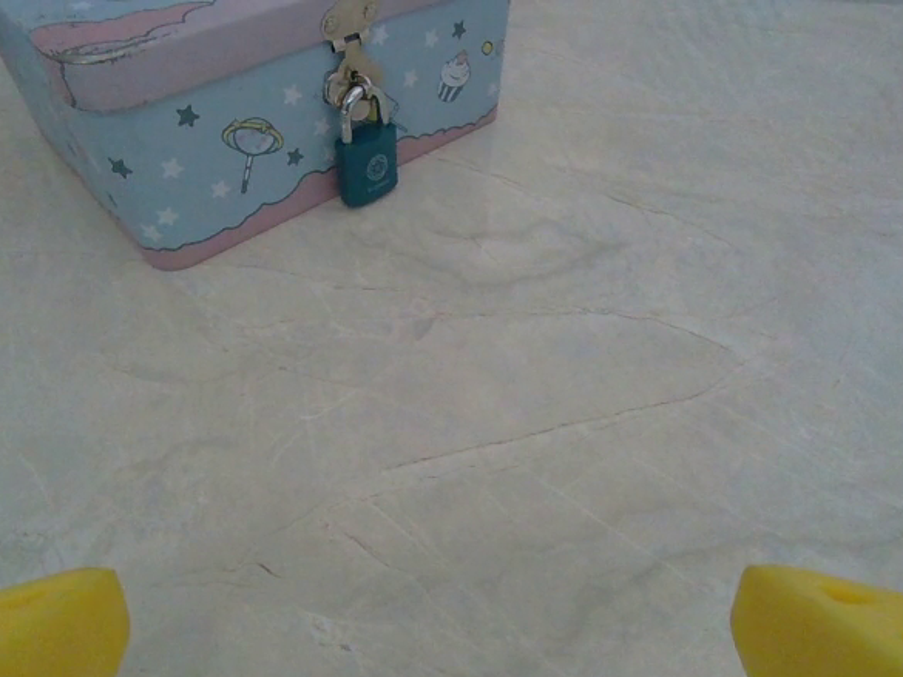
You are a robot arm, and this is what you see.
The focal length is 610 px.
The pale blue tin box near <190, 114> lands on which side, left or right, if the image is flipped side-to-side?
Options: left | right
right
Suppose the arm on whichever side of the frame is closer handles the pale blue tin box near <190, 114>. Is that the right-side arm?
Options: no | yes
no
